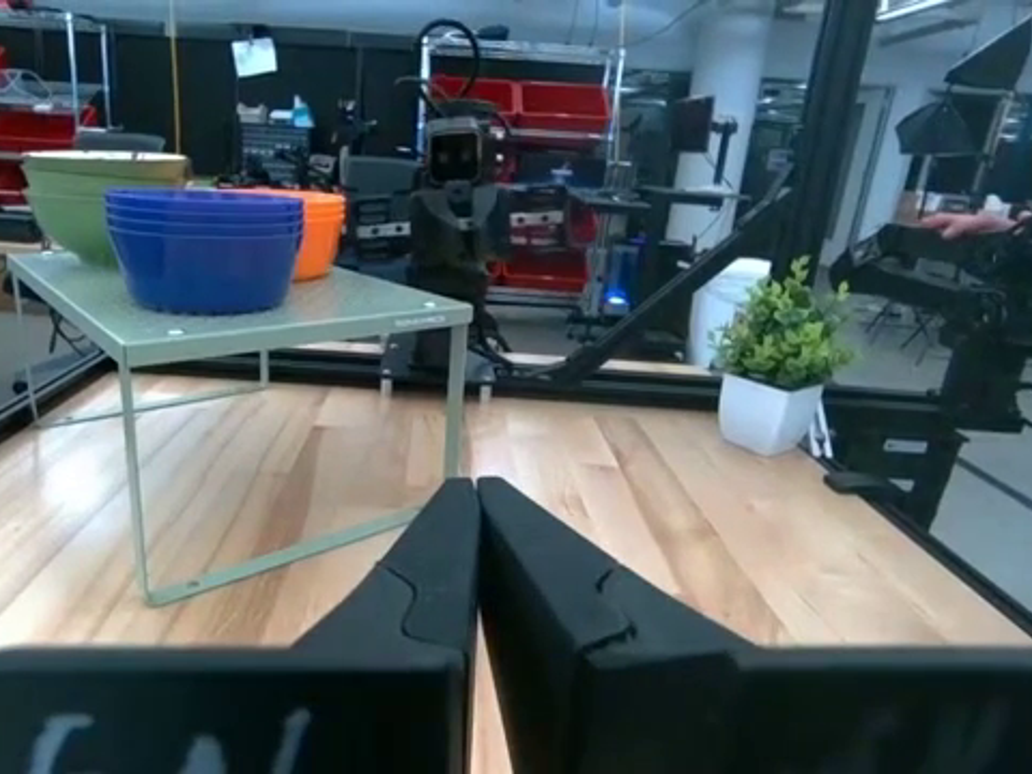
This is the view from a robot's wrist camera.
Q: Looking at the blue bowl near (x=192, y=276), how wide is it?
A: A grasp on the blue bowl near (x=192, y=276) requires a jaw opening of about 4.3 cm.
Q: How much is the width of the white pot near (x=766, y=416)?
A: The real-world width of the white pot near (x=766, y=416) is close to 8.4 cm.
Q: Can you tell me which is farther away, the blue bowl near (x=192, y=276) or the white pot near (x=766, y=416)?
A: Of the pair the blue bowl near (x=192, y=276) and the white pot near (x=766, y=416), the one farther out is the white pot.
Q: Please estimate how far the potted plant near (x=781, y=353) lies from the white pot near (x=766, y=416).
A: A straight line from the potted plant near (x=781, y=353) to the white pot near (x=766, y=416) would be 6.0 cm long.
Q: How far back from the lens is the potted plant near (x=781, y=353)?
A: The distance from the camera to the potted plant near (x=781, y=353) is 61.0 cm.
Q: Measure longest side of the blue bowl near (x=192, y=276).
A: The estimated length of the blue bowl near (x=192, y=276) is 9.6 cm.
